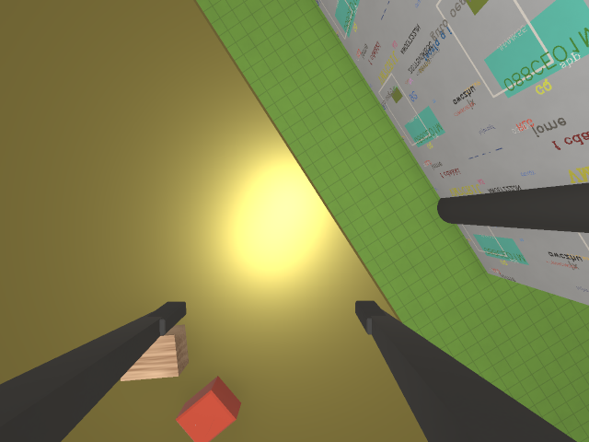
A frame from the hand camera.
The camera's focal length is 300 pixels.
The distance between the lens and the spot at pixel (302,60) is 83.9 cm.
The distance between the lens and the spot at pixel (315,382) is 24.1 cm.
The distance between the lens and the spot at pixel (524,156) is 48.7 cm.
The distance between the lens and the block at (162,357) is 22.1 cm.
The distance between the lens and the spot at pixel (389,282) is 85.2 cm.
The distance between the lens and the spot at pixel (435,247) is 84.7 cm.
